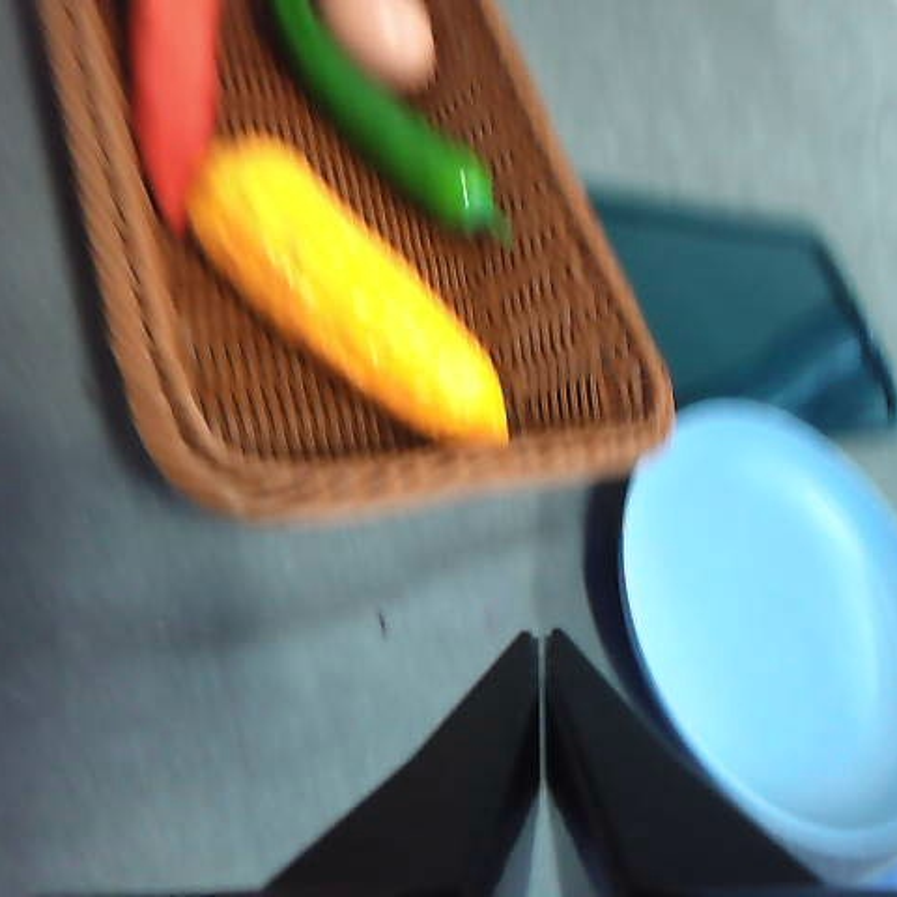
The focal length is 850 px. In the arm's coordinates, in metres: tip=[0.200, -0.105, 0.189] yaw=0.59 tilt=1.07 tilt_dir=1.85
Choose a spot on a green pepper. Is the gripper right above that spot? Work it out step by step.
Green pepper: pixel (430, 167)
Spot straight below the gripper: (250, 862)
Offset right in the image ≈ 0.008 m
Offset up in the image ≈ 0.257 m
Image right, in the arm's axes = (cos(yaw), sin(yaw)) = (cos(0.59), sin(0.59)) = (0.831, 0.556)
Image up, in the arm's axes = (-sin(yaw), cos(yaw)) = (-0.556, 0.831)
Move = offset right × image right + offset up × image up = 0.008 × (0.831, 0.556) + 0.257 × (-0.556, 0.831) = (-0.136, 0.218) m
Target = tip + move = (0.200, -0.105) + (-0.136, 0.218) = (0.064, 0.113) m
Length of the move = √((-0.136)² + 0.218²) = 0.257 m
Lined up (within 0.02 m)? 0.257 ≥ 0.02, so no
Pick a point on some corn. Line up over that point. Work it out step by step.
Corn: pixel (273, 228)
Spot straight below the gripper: (250, 862)
Offset right in the image ≈ -0.044 m, after correcting for the viewing angle (in raw pixels, the point is right of the landing spot)
Offset up in the image ≈ 0.179 m
Image right, in the arm's axes = (cos(yaw), sin(yaw)) = (cos(0.59), sin(0.59)) = (0.831, 0.556)
Image up, in the arm's axes = (-sin(yaw), cos(yaw)) = (-0.556, 0.831)
Move = offset right × image right + offset up × image up = -0.044 × (0.831, 0.556) + 0.179 × (-0.556, 0.831) = (-0.136, 0.124) m
Target = tip + move = (0.200, -0.105) + (-0.136, 0.124) = (0.064, 0.019) m
Length of the move = √((-0.136)² + 0.124²) = 0.184 m
Lined up to begin with (within 0.02 m)? 0.184 ≥ 0.02, so no
